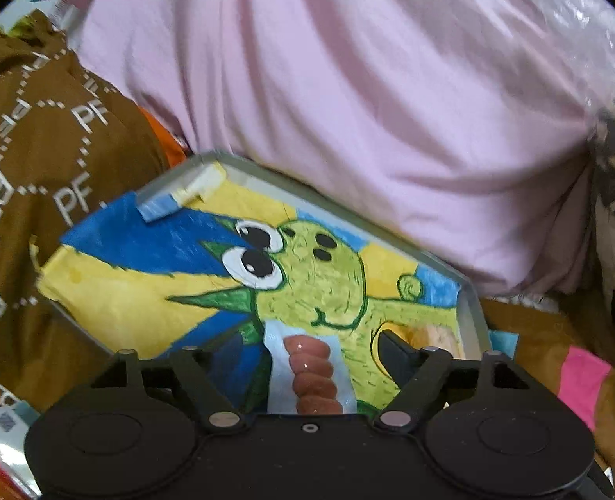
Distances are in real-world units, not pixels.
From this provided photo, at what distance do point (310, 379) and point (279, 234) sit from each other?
6.27 inches

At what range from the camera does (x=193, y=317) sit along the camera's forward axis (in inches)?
7.49

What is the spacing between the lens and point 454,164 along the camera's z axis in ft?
0.974

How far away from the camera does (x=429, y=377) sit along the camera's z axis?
0.077 meters

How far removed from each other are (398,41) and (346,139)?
142mm

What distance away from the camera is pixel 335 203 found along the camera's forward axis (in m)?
0.319

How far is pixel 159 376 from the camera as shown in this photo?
79 millimetres

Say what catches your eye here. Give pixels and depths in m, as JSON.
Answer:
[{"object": "grey-rimmed tray", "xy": [268, 179], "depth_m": 0.318}, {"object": "brown twisted snack", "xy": [311, 379], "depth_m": 0.169}]

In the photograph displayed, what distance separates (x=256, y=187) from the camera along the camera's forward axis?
1.056ft

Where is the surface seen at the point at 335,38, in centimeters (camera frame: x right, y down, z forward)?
(2.9, -23.4, 25.9)

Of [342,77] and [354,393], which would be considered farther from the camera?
[342,77]

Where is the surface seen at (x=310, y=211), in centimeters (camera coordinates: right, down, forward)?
(0.3, -4.3, 32.7)

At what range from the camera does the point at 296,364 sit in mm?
173

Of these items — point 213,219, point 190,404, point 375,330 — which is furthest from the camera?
point 213,219

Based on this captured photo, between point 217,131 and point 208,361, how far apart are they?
0.267m

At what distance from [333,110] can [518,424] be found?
29.7 centimetres

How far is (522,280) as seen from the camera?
34.0 cm

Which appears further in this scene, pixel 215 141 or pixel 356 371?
pixel 215 141
